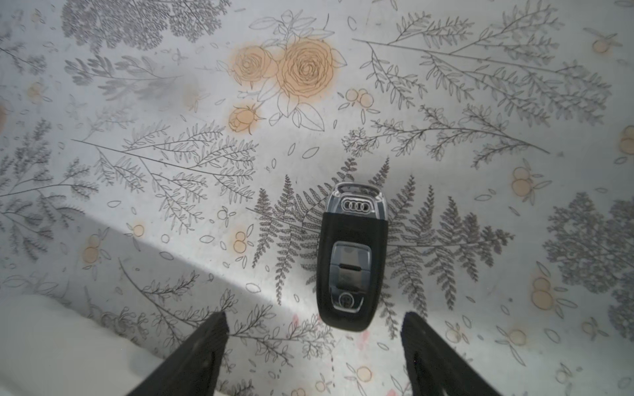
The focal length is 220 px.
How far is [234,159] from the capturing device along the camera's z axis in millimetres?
157

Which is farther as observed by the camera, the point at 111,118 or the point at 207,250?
the point at 111,118

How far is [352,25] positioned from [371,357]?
0.20 metres

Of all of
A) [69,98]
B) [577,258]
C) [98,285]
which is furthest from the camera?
[69,98]

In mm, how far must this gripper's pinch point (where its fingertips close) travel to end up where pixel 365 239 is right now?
51

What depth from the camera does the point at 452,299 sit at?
0.13 m

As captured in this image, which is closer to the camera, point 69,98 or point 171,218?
point 171,218

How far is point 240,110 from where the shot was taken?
6.32 inches

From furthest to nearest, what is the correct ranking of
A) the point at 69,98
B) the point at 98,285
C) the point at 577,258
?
the point at 69,98, the point at 98,285, the point at 577,258

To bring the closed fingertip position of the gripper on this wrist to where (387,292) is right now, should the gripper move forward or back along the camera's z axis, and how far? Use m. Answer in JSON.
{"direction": "forward", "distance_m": 0.040}

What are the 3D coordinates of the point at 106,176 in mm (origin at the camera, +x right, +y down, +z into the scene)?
(-158, -15, 169)

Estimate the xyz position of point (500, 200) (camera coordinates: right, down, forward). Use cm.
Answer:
(11.1, 0.1, 13.2)

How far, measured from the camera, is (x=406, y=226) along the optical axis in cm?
13.8

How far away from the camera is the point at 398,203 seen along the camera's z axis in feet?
0.46

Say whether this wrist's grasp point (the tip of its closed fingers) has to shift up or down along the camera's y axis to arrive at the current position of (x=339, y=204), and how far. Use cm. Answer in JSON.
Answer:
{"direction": "up", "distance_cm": 4.7}

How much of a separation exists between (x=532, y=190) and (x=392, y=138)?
8.5 cm

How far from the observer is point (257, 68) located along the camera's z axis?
6.38 inches

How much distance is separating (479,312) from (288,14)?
222mm

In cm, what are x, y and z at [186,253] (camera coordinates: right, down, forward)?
(-8.8, 3.6, 15.5)

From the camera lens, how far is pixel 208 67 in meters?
0.17

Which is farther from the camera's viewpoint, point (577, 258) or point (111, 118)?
point (111, 118)

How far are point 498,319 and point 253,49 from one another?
227 millimetres

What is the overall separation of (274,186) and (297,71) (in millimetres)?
78

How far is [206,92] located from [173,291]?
13.5 cm

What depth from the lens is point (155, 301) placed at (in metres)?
0.15

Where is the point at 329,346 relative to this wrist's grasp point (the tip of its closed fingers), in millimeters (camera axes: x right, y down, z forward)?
(9, 34, 41)

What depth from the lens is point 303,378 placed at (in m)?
0.14
